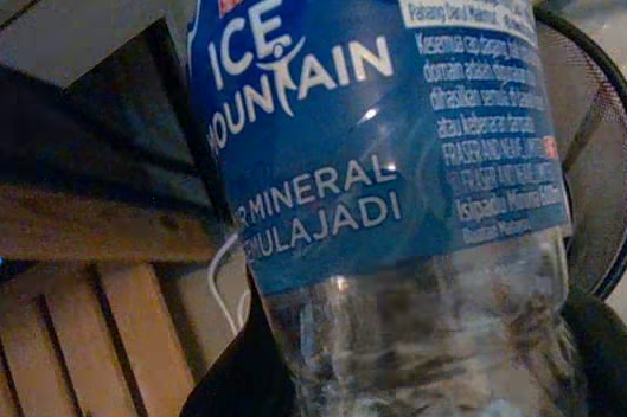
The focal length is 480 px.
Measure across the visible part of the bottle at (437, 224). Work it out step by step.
True size ≈ 4.5 cm
Opposite edges: (248, 258), (564, 202)
Size in the image = √((564 - 248)² + (258 - 202)²) = 321 px
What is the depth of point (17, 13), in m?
0.32
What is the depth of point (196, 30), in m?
0.06
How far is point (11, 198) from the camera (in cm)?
35.6
